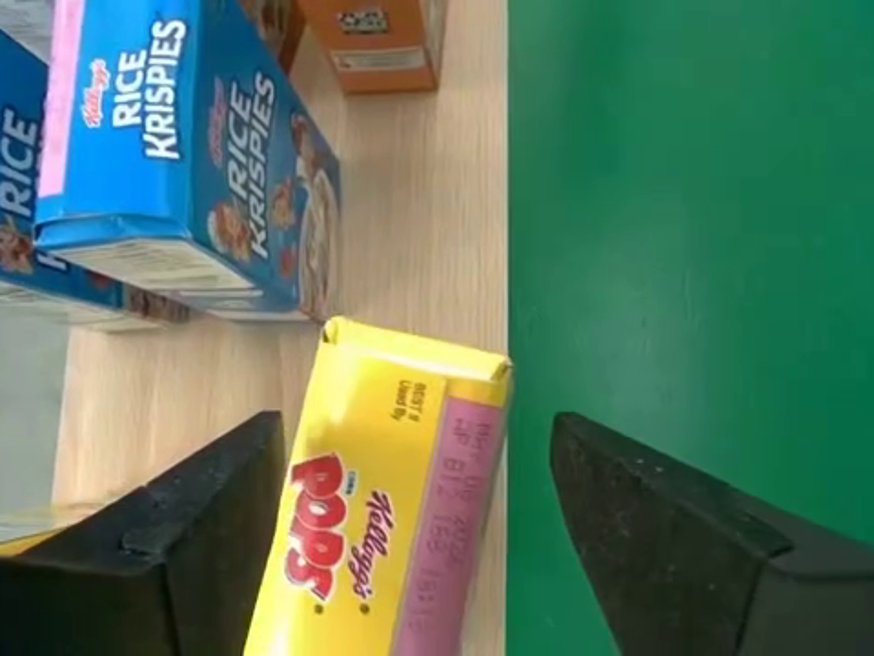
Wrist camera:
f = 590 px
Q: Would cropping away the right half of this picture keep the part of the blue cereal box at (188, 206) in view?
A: yes
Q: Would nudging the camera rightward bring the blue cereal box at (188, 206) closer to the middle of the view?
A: no
